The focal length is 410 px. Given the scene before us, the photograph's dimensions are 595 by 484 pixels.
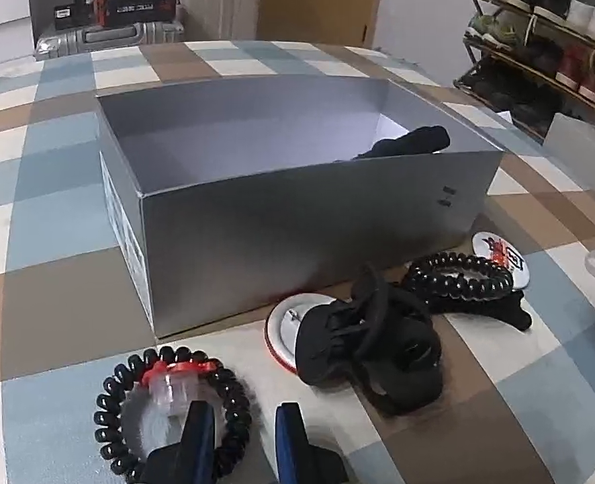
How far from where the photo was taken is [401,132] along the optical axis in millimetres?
265

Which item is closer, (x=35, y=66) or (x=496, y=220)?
(x=496, y=220)

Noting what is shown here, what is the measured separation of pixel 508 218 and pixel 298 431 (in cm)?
25.2

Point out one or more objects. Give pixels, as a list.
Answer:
- coil tie [108,413]

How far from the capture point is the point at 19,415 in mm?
111

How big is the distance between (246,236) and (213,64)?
0.373 m

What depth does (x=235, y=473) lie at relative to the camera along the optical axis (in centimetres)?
11.5

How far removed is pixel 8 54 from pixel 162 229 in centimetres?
153.5

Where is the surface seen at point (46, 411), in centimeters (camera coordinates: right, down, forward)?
(-8.7, 5.7, 11.5)

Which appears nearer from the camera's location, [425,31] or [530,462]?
[530,462]

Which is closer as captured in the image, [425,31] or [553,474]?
[553,474]

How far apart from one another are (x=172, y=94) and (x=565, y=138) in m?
0.458

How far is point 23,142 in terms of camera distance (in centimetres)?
26.1

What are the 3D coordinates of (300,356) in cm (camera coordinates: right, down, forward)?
(0.1, 4.1, 14.4)

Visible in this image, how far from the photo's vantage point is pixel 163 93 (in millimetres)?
190

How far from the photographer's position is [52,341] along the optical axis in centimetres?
13.8

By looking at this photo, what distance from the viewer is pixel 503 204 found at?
0.971ft

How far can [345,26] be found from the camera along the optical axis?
7.014 ft
